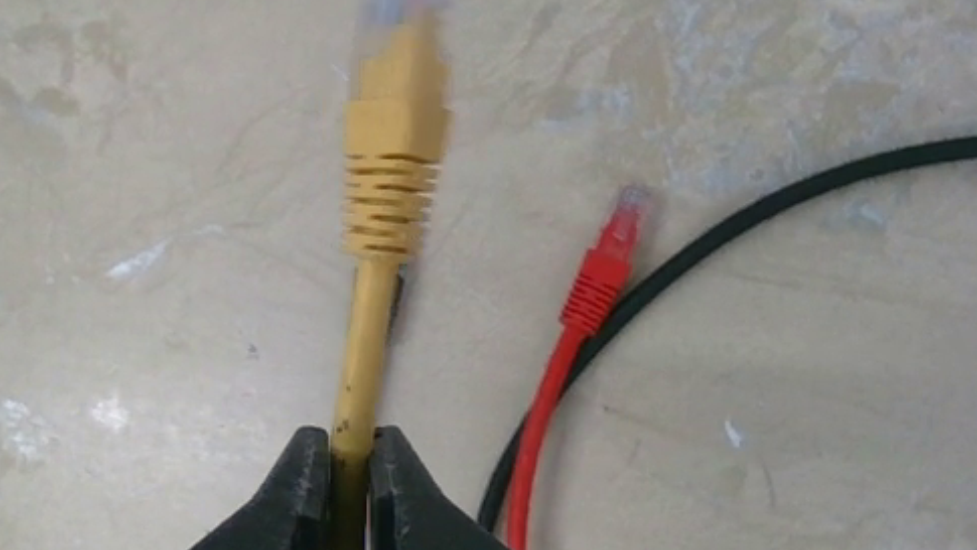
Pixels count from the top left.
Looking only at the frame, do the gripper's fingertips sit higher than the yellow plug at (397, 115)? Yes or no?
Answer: No.
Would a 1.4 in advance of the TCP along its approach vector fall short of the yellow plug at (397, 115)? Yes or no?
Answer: No.
